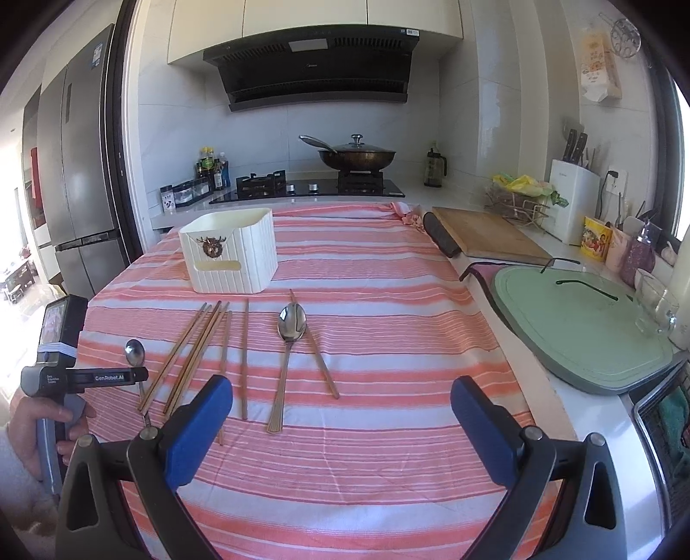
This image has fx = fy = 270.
How far away from the viewer does the pan located at (x=358, y=157) sit? (Unit: cm)
=> 89.0 centimetres
In terms of distance to the camera, which is greater: the wooden cutting board located at (x=487, y=233) or the holder located at (x=233, y=250)?
=> The wooden cutting board
Camera-to-surface at (x=208, y=353) range? (Unit: cm)
=> 32.8 centimetres
Work out which of the surface at (x=240, y=217) and the surface at (x=281, y=391) is closer to the camera.
=> The surface at (x=281, y=391)
Is the distance from the camera to the surface at (x=432, y=111) greater than the distance to the spoon located at (x=291, y=323)? Return a boolean.
=> True
Estimate the true distance between the surface at (x=281, y=391) and the holder located at (x=233, y=250). (Unit: cm)
=> 25.0 centimetres
In this photo, does the surface at (x=478, y=146) lie less than 43 centimetres from the point the shot was taken from? Return a boolean.
=> False
